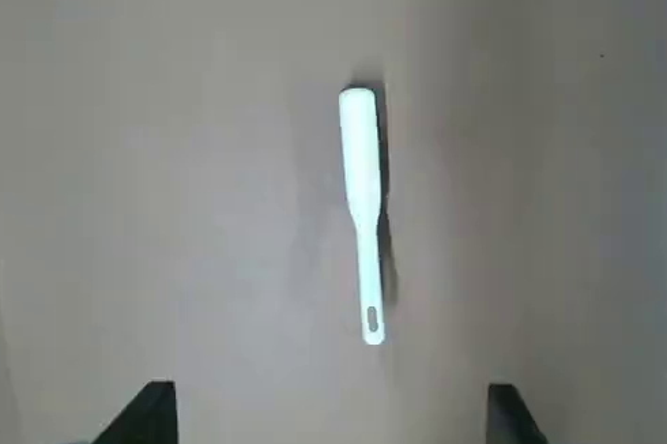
<question>In the direction the fingers point, how far is the white brush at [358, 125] ahead of the jaws? In meters, please. Reply in plain English.</question>
<answer>In the gripper's forward direction, the gap from the tips to the white brush measures 0.427 meters.</answer>
<question>Using the camera on my hand, how far up or down is the white brush from where I point? In meters, please. Reply in plain English.</question>
<answer>Relative to where the jaws point in the wrist view, the white brush is 0.100 meters up.</answer>
